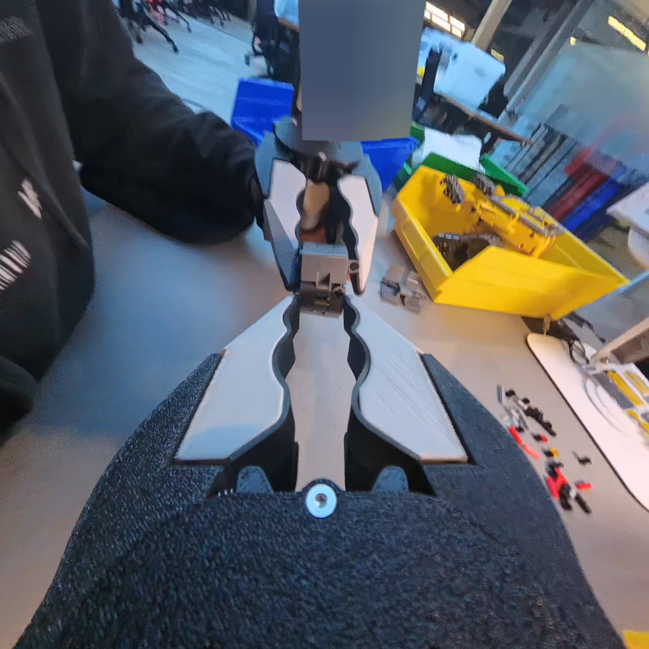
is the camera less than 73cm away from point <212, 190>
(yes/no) yes
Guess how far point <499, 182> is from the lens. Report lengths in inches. 23.4in, roughly.
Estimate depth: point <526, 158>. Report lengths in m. I'd say 4.630m.
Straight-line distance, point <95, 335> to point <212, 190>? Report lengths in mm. Just about 190mm.
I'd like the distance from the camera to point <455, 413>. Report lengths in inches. 2.9in from the camera.
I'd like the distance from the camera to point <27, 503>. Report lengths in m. Point <27, 503> sits about 0.137m away.
